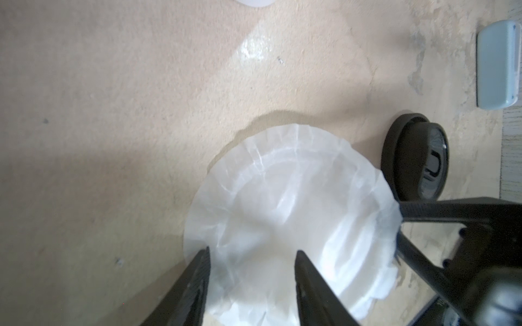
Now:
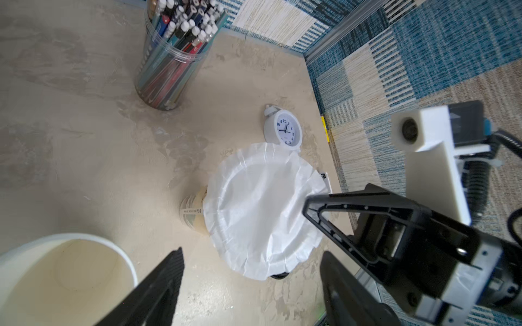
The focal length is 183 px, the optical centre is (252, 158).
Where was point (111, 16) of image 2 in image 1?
out of view
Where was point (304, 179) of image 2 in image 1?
moved
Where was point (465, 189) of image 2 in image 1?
moved
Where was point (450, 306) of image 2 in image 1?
out of view
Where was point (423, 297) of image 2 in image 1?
moved
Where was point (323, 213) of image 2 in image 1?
moved
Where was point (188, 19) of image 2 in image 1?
out of view
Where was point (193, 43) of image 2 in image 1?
out of view
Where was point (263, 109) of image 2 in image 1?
out of view
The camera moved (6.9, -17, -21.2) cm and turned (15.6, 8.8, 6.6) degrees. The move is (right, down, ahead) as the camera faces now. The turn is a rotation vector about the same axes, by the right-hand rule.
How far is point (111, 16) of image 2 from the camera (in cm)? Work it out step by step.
Match in image 1: out of view, so can't triangulate
Depth by eye ~ 32.9 cm
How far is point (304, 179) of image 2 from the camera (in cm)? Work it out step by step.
Match in image 1: it moved, so can't triangulate
Depth by eye ~ 16.6 cm
